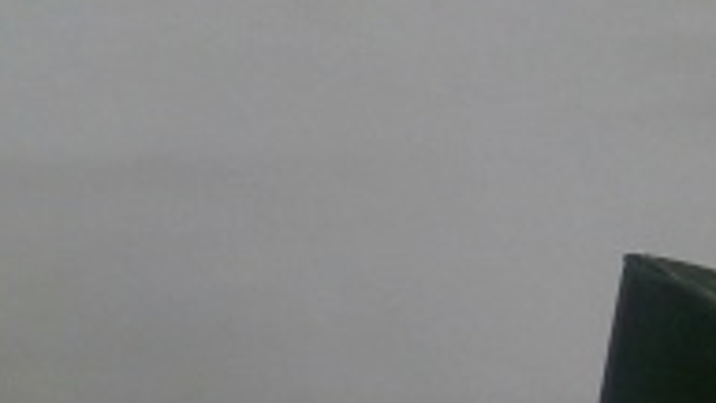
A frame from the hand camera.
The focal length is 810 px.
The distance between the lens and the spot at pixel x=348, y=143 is 190 millimeters.
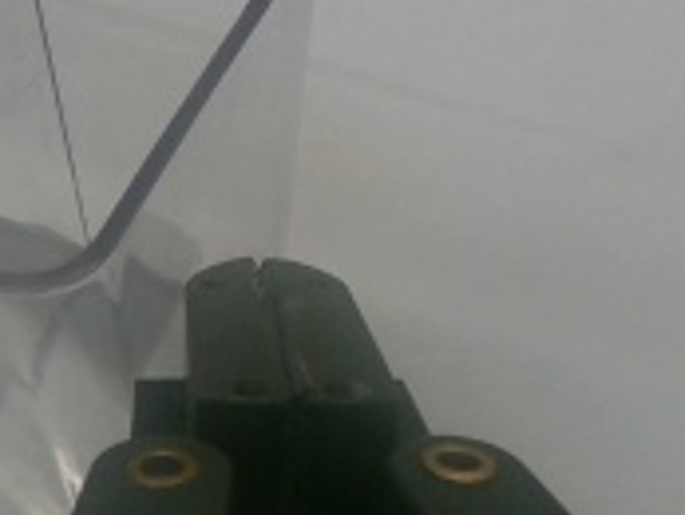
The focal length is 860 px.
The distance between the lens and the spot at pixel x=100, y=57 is 208 millimeters.
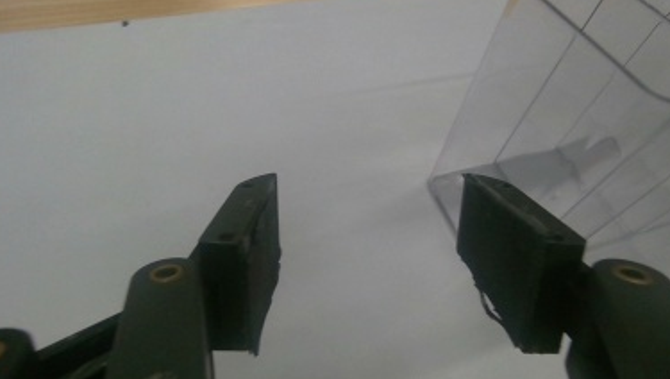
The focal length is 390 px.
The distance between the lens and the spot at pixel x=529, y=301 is 74 millimeters.
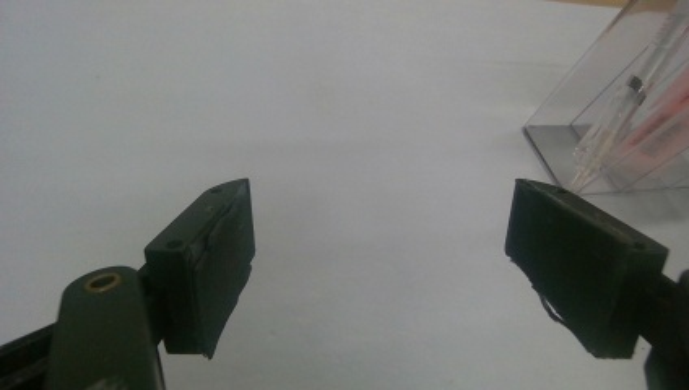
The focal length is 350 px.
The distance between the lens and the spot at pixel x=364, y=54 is 254 millimeters.
